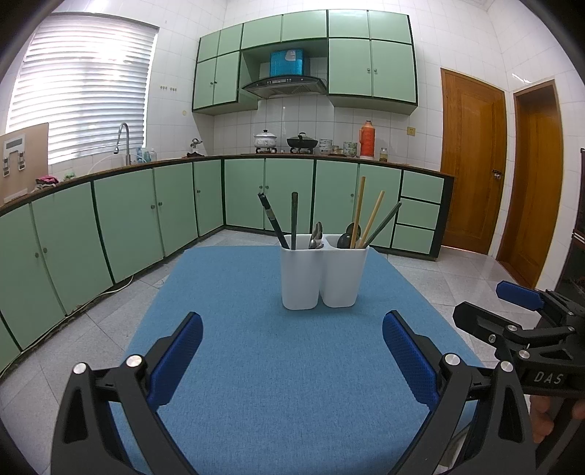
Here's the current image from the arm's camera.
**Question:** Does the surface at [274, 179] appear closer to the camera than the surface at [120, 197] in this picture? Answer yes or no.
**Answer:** No.

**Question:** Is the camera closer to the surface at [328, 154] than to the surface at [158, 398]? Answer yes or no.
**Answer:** No.

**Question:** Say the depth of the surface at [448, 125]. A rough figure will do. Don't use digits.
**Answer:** Five feet.

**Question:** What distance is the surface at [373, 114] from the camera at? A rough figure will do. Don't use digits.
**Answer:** Six feet.

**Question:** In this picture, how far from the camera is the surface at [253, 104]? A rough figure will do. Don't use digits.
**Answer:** Seven feet.

